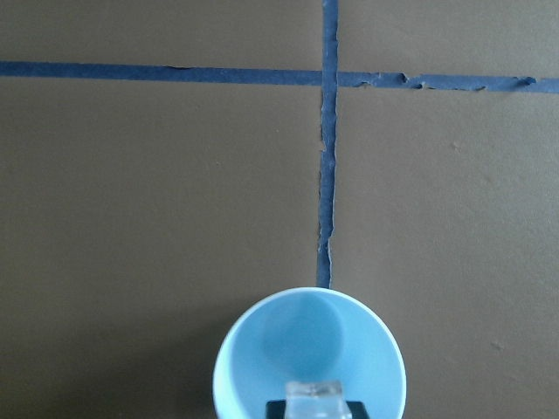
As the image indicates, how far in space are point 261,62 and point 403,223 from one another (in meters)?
0.135

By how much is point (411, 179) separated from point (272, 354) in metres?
0.135

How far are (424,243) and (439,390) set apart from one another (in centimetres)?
8.9

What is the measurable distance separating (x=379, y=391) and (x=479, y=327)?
0.311 ft

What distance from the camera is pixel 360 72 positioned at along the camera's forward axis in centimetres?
25.7

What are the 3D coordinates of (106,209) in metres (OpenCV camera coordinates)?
(-0.107, 0.001, 0.250)

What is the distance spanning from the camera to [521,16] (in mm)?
260

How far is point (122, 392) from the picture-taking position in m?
0.241

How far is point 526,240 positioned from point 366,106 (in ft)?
0.423

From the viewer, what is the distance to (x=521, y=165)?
253 mm

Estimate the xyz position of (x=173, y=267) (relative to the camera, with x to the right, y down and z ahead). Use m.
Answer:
(-0.066, 0.036, 0.247)

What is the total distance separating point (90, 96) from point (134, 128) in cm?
3.5

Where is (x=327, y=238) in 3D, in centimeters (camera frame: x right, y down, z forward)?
(2.9, 1.9, 24.9)

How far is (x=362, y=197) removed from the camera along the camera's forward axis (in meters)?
0.251

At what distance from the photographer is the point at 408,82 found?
257mm

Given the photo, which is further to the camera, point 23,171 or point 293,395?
point 23,171

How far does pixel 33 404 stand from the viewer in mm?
240

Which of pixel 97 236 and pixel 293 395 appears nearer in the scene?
pixel 293 395

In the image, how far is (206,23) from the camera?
0.259 meters

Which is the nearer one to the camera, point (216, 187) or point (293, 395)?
point (293, 395)

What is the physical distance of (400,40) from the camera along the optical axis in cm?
25.9
